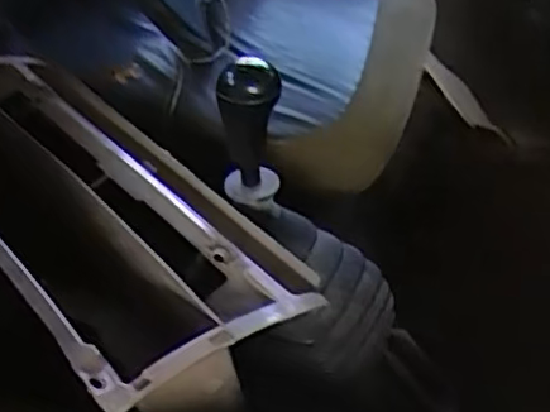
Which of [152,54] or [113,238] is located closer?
[113,238]

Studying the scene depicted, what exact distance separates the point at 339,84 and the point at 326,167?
0.08 metres

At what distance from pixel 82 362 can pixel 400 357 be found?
350 millimetres

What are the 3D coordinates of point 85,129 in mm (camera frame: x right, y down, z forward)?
(-160, -64, 642)

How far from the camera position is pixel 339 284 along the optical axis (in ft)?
2.17

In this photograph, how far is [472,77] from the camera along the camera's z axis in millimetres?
1192

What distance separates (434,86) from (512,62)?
0.506ft

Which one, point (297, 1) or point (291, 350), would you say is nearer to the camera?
point (291, 350)

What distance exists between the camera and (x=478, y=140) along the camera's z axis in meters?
1.22

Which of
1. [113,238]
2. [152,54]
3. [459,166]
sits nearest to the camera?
[113,238]

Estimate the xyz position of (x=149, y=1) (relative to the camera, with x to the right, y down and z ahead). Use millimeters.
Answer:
(-113, -183, 690)

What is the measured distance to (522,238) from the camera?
1.30 meters

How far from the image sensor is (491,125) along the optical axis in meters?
1.25

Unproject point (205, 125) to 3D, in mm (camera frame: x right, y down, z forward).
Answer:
(-66, -76, 725)

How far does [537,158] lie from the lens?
1195 millimetres

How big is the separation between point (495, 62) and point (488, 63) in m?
0.03

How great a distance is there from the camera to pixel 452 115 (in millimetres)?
1192

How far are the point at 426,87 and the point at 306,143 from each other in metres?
0.48

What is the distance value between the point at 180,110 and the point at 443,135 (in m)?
0.59

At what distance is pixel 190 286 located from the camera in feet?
1.67

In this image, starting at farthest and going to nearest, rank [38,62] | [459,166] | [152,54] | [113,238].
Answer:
1. [459,166]
2. [152,54]
3. [38,62]
4. [113,238]

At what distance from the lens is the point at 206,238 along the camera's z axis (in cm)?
56.5

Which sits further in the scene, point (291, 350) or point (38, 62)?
point (38, 62)
